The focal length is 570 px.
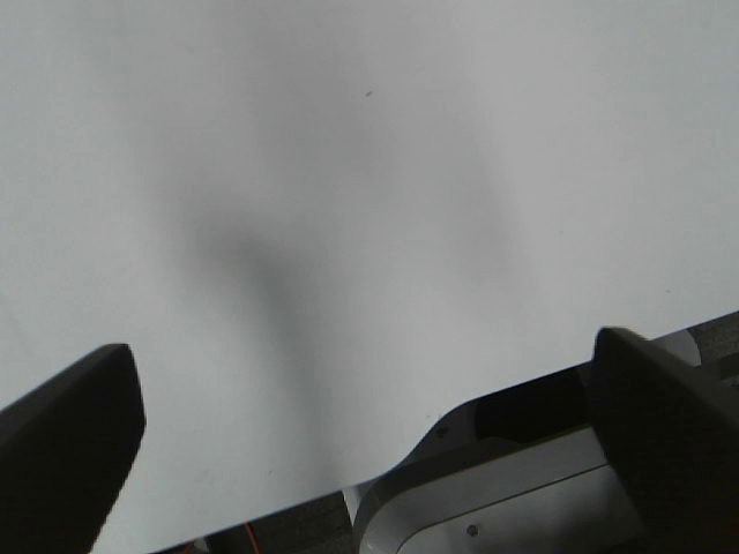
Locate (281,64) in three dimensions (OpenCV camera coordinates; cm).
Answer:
(-3.9, -8.6, 26.1)

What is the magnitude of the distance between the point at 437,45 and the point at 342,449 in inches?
7.89

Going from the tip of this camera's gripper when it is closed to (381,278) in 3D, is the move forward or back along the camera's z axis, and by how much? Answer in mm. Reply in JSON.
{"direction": "forward", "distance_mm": 156}

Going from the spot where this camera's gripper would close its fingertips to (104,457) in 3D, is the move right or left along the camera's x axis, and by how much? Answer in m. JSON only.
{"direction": "left", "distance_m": 0.048}

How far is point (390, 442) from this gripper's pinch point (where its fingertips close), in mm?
176

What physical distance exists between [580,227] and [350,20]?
0.152 m

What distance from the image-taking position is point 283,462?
0.907 feet

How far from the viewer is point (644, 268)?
0.298 metres

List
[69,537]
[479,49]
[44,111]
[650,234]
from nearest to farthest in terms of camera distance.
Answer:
[69,537]
[44,111]
[479,49]
[650,234]

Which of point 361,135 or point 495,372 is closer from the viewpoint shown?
point 361,135

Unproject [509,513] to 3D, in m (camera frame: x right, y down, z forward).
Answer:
(0.074, 0.137, 0.300)

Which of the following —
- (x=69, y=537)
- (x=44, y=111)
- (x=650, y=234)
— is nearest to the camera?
(x=69, y=537)

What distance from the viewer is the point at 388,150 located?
0.893 feet

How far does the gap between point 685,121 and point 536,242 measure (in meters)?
0.100

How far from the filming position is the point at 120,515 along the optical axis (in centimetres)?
26.6

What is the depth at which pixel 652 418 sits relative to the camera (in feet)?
0.328

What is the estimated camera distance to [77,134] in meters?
0.250

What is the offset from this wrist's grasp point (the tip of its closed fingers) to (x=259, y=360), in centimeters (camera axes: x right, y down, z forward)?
(-5.1, 2.0, 15.0)

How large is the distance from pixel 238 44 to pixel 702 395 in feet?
0.761

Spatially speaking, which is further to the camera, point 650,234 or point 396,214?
point 650,234

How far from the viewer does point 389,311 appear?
0.279m

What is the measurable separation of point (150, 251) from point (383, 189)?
0.111m

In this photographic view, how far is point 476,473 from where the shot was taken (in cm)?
29.6

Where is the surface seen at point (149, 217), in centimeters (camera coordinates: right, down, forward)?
(-9.8, -1.5, 25.7)

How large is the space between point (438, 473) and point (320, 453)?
0.063 metres

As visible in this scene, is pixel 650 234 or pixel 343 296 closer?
pixel 343 296

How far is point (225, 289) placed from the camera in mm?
265
